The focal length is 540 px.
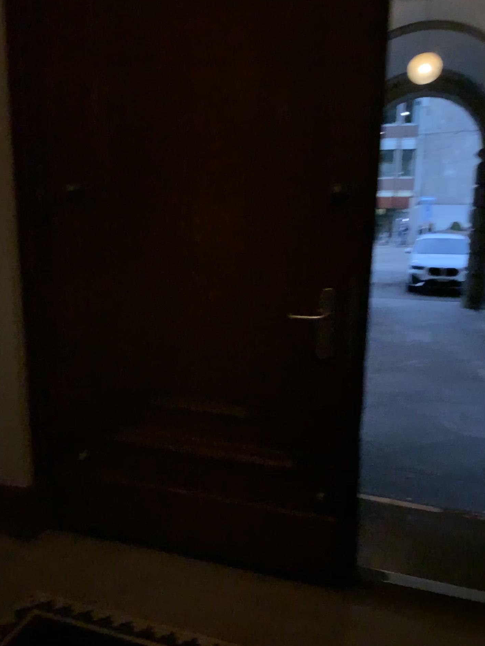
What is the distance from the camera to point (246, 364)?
2.00 metres

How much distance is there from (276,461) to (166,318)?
0.68 metres

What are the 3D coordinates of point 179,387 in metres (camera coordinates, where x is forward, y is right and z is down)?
(2.11, -0.25, 0.25)

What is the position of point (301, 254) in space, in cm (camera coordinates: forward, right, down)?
(184, 20, -23)

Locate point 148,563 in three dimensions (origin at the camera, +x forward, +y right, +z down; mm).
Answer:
(2135, -368, 944)

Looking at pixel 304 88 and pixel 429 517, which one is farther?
pixel 429 517

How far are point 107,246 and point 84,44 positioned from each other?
727mm

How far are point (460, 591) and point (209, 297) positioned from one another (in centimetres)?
139

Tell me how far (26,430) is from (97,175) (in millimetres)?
1109

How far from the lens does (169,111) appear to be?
1.91m

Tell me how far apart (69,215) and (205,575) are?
1482mm

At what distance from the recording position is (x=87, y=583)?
79.2 inches

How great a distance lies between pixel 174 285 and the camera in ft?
6.68

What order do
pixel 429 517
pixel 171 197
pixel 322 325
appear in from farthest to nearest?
pixel 429 517 > pixel 171 197 > pixel 322 325

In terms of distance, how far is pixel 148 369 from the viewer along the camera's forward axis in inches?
84.1

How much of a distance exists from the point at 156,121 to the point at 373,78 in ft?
2.50

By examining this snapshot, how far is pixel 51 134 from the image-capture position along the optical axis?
6.78 ft

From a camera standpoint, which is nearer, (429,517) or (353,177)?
(353,177)

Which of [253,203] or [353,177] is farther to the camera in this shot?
[253,203]

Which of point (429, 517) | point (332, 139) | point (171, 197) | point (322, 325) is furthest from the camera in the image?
point (429, 517)

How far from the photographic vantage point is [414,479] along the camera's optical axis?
14.4 feet

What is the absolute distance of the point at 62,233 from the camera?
2.14 meters

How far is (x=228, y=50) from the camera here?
1801mm
